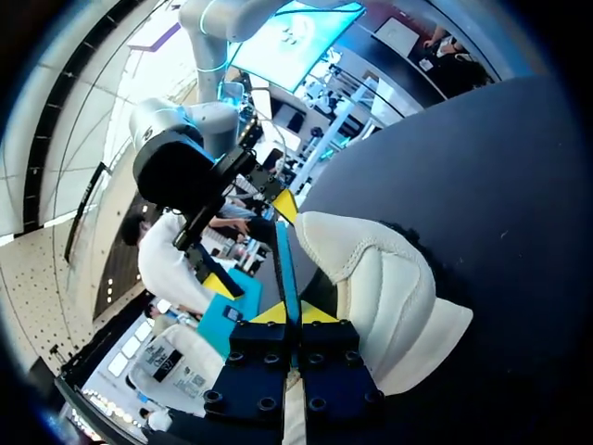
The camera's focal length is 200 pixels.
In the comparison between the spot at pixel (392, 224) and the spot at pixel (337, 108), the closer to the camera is the spot at pixel (392, 224).
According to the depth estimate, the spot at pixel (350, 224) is 4 inches from the camera.
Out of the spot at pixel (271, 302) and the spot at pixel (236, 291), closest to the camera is the spot at pixel (236, 291).
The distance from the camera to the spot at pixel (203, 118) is 11 inches.
